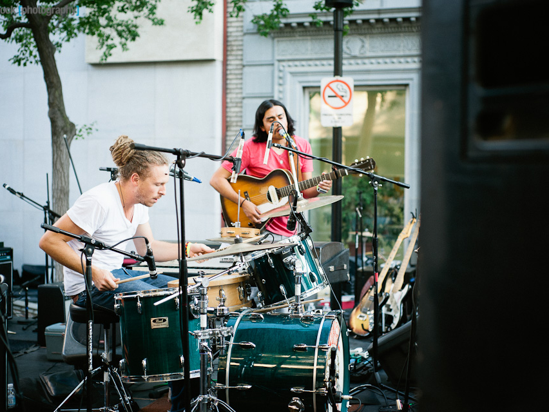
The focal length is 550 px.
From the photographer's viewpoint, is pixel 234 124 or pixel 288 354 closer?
pixel 288 354

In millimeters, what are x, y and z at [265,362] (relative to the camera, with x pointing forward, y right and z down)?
(3152, -54, 900)

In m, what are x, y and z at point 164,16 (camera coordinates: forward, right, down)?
(8.74, -1.77, -3.05)

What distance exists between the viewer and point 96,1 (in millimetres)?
6635

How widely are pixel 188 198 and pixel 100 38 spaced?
2774 mm

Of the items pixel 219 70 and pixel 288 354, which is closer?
pixel 288 354

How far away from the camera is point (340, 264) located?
16.8ft

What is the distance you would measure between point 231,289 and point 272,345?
0.60 metres

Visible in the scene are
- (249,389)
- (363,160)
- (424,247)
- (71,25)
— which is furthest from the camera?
(71,25)

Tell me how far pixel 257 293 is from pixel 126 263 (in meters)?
1.13

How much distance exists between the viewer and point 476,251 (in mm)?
787

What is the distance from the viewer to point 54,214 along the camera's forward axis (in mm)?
5907

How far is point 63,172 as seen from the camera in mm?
6827

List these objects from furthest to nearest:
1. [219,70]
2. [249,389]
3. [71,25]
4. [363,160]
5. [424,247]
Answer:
[219,70] → [71,25] → [363,160] → [249,389] → [424,247]

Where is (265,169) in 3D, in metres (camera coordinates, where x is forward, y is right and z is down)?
(5.05, -0.09, -0.34)

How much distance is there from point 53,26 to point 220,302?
5592 mm

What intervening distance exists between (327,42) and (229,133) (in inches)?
82.9

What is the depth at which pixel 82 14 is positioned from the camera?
902 cm

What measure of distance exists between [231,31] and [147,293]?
6516 millimetres

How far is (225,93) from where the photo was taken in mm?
8889

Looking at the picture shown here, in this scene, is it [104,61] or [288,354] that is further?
[104,61]

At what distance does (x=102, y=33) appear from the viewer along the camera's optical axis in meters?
7.64

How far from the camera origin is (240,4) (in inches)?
327
